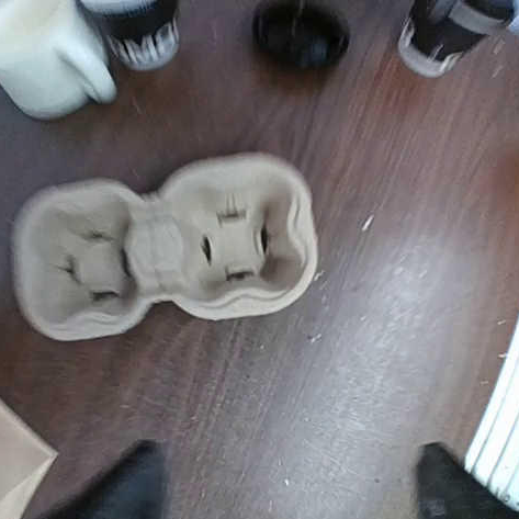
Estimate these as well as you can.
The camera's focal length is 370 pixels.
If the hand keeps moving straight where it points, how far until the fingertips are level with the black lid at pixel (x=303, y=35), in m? 0.306 metres from the fingertips.
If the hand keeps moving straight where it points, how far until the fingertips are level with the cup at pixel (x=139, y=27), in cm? Approximately 22.5 centimetres.
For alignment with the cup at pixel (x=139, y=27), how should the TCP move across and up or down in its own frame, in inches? The alignment correction needed for the cup at pixel (x=139, y=27) in the gripper frame is 4.7 inches left and 6.6 inches up.
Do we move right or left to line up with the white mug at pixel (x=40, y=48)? Left, I think.
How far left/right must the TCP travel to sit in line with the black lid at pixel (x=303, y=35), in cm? For the black lid at pixel (x=303, y=35): 1.1 centimetres right.
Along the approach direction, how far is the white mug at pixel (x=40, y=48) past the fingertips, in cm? The white mug at pixel (x=40, y=48): 17.9 centimetres.
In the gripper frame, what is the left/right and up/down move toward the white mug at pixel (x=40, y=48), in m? The sideways and vertical offset from the gripper's axis to the white mug at pixel (x=40, y=48) is 0.184 metres left and 0.158 metres up.
